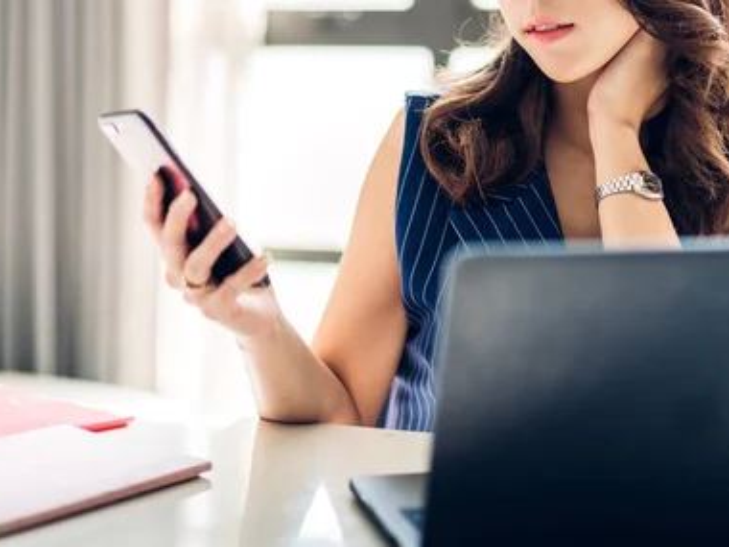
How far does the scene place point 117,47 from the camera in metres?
2.74

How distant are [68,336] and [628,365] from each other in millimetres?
2339

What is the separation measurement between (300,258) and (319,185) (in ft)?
0.56

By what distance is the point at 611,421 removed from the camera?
2.24 ft

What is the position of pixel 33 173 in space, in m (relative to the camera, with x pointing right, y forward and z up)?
(-0.68, 2.82, 0.21)

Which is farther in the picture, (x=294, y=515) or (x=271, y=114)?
(x=271, y=114)

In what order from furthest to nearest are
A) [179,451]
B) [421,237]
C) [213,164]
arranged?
[213,164], [421,237], [179,451]

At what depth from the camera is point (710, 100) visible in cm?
149

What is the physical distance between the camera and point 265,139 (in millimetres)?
2924

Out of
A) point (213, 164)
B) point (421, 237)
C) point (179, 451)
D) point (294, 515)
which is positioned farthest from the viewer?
point (213, 164)

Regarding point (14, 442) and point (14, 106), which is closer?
point (14, 442)

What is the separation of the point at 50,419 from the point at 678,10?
799 mm

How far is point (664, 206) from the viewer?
1425mm

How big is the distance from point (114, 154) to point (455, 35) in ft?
2.42

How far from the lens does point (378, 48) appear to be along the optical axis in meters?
2.79

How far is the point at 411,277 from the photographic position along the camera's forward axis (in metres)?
1.46

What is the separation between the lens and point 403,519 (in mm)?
862

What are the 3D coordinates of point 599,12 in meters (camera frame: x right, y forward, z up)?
(0.25, 1.41, 0.28)

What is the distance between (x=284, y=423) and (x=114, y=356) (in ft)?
5.52

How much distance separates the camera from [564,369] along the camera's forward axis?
26.2 inches

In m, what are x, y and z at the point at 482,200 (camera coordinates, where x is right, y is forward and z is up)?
(0.13, 1.48, 0.08)

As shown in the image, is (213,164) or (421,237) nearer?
(421,237)

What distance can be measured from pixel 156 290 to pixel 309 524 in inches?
76.5
